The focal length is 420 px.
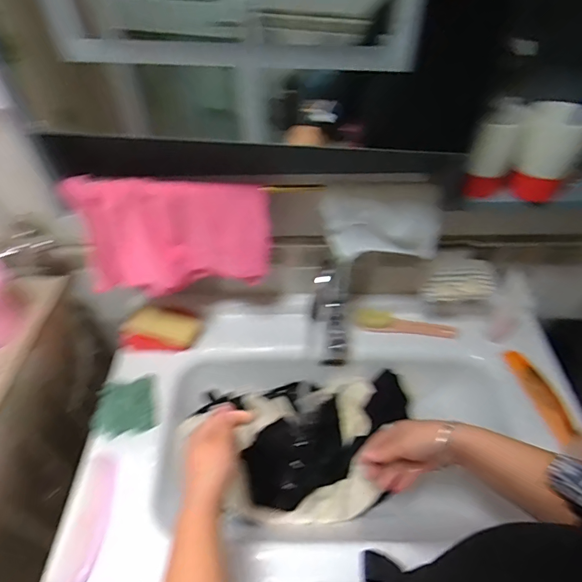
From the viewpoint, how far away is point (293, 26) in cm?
144.3

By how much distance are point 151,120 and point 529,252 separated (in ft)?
6.435

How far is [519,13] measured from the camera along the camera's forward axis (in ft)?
1.520

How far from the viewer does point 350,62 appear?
130.1 cm

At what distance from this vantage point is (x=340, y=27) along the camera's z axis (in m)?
1.308

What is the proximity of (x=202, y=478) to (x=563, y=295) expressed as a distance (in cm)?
80.5

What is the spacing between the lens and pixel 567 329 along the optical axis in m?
0.917

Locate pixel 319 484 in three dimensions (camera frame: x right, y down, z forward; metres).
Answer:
(0.048, 0.332, 0.723)

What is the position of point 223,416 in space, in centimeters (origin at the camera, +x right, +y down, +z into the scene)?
(-8.0, 15.0, 50.5)

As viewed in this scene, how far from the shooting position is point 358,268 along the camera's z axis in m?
0.850

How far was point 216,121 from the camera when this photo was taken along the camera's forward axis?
1.948 metres

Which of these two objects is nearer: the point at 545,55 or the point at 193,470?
the point at 193,470

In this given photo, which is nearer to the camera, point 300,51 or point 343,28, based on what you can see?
point 343,28

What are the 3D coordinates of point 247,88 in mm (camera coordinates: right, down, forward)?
(-178, -830, 1734)

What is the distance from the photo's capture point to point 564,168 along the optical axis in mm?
592

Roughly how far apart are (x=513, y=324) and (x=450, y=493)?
1.098 feet

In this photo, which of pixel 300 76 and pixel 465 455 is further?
pixel 300 76

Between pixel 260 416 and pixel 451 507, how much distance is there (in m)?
0.361

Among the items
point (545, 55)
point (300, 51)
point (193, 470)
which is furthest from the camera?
point (300, 51)

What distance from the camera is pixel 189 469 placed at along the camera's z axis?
0.440 metres

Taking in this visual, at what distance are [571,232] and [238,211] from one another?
1.955 ft

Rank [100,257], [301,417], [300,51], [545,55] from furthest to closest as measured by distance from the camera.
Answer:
[300,51] → [301,417] → [100,257] → [545,55]

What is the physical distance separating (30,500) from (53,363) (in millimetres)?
221
